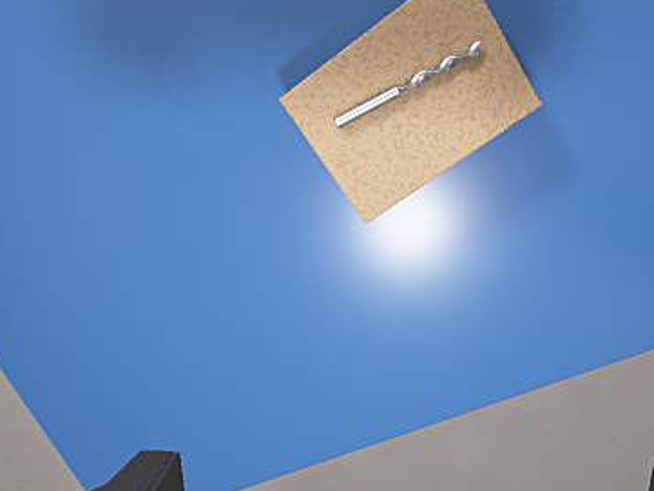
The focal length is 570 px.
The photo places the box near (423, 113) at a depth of 12.9 inches.
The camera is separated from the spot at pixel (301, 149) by 15.0 inches.
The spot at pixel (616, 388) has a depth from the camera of 45.6 inches.
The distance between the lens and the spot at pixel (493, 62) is 12.5 inches.
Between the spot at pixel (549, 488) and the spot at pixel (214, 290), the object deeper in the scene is the spot at pixel (549, 488).
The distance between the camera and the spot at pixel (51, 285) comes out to 16.5 inches.
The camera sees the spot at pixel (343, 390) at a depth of 16.5 inches.
